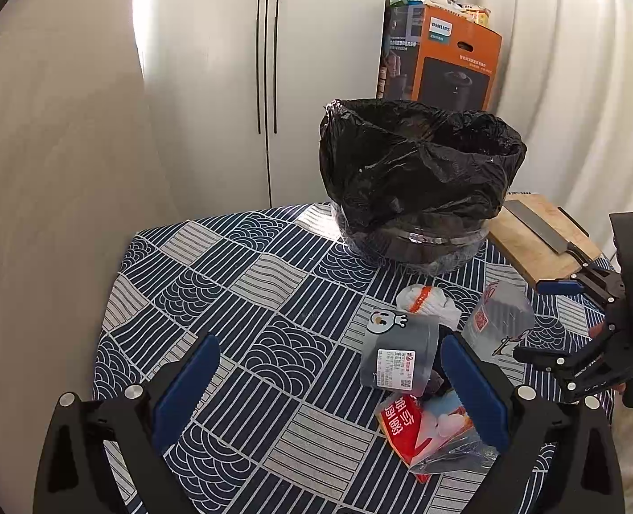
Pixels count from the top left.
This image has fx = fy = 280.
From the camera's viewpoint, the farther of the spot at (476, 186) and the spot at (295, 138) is the spot at (295, 138).
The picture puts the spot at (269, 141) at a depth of 43.1 in.
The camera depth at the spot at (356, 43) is 34.5 in.
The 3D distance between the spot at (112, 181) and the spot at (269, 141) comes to 33.7 in.
